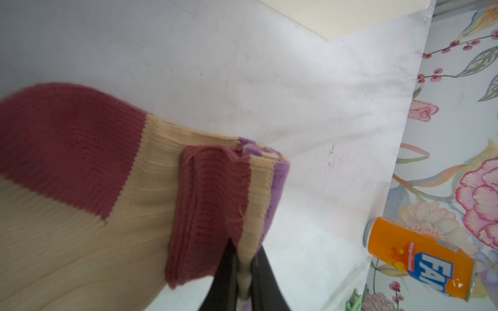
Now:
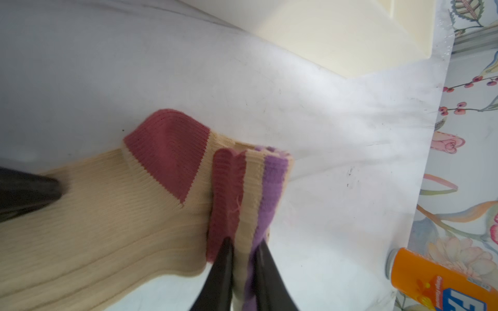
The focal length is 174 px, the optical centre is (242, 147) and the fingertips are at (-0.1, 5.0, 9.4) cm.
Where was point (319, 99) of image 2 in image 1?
[297, 66]
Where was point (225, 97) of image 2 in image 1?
[166, 64]
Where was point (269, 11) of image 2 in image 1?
out of view
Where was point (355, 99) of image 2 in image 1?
[338, 67]
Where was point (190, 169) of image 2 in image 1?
[118, 172]
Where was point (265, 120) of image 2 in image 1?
[230, 96]
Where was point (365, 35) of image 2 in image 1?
out of view
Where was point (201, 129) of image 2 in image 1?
[130, 115]
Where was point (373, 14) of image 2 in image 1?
out of view
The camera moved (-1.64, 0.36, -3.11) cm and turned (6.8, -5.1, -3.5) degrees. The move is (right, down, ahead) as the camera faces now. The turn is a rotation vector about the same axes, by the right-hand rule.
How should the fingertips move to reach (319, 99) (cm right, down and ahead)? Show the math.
In image 1: (297, 66)
Lens distortion: small
Without the rotation = (297, 66) rotated by (-6.8, 5.1, 3.5) degrees = (316, 92)
Parallax in y = 92 - 99 = -7 px, too small to triangulate
Depth by eye ~ 18.6 cm
Right of the camera ~ 8.2 cm
Down from the camera ~ -4.8 cm
From the fingertips = (right, down, depth) - fingertips = (8.2, -4.8, 18.6) - (-0.1, 5.0, 9.4) = (8.3, -9.8, 9.2) cm
If I closed now, would that point be between the fingertips? no
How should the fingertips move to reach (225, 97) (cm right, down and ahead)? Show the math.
In image 1: (166, 64)
Lens distortion: small
Without the rotation = (166, 64) rotated by (-6.8, 5.1, 3.5) degrees = (191, 87)
Parallax in x = 191 - 225 = -34 px
Pixels from centre = 191 - 242 = -51 px
Depth = (focal length * move right - pixels from centre * move ahead) / parallax = (174 * (-1.64) - (-51) * (-3.11)) / (-34) = (-285.36 - 158.61) / (-34) = -443.97 / (-34) = 13.1 cm
Right of the camera ~ -1.3 cm
Down from the camera ~ -3.5 cm
From the fingertips = (right, down, depth) - fingertips = (-1.3, -3.5, 13.1) - (-0.1, 5.0, 9.4) = (-1.2, -8.5, 3.7) cm
If I closed now, would that point be between the fingertips? no
